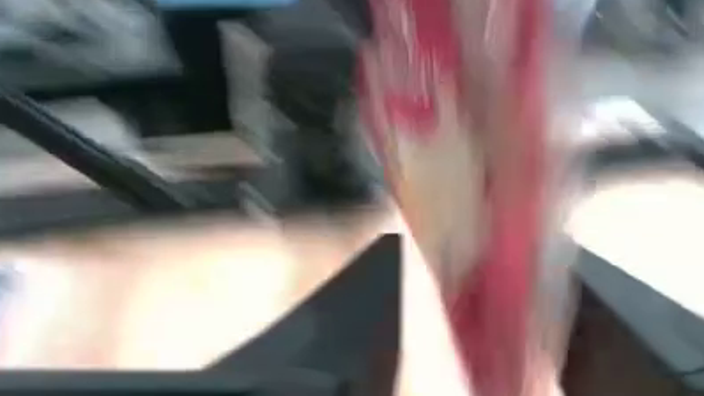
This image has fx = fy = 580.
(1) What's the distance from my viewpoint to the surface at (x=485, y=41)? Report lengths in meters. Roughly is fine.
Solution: Depth: 0.09 meters.
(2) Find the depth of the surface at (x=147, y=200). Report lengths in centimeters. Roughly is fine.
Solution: It's 50 centimeters away.
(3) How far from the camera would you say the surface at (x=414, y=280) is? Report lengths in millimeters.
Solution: About 395 millimeters from the camera.
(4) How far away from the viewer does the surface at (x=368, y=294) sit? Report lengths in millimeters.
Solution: Around 79 millimeters.
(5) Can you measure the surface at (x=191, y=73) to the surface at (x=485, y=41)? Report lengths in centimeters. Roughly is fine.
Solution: Around 76 centimeters, point to point.
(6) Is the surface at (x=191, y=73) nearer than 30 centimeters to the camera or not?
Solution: Nope
